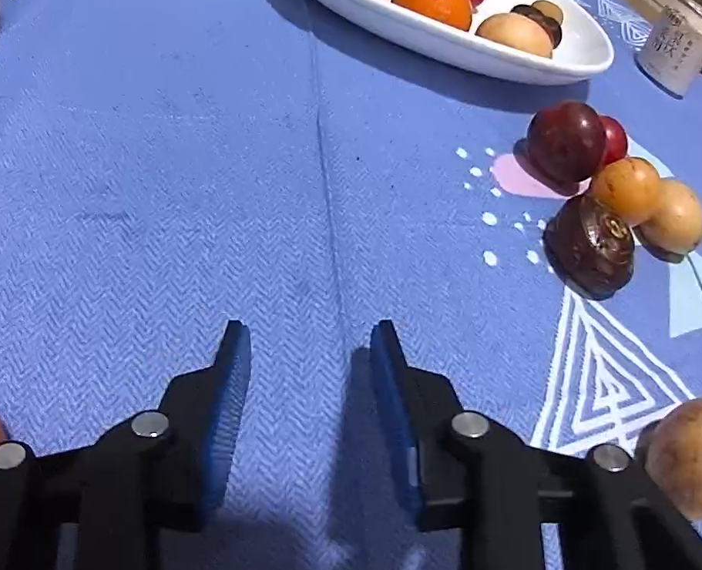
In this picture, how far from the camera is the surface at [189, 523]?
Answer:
0.069 metres, roughly.
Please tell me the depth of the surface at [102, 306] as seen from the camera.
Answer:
It's about 0.124 metres away.
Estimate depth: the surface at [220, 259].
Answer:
Roughly 0.144 metres from the viewpoint.
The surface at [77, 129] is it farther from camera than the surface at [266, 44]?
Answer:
No
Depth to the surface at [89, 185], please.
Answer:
It's about 0.145 metres away.
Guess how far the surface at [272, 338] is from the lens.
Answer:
Roughly 0.135 metres.
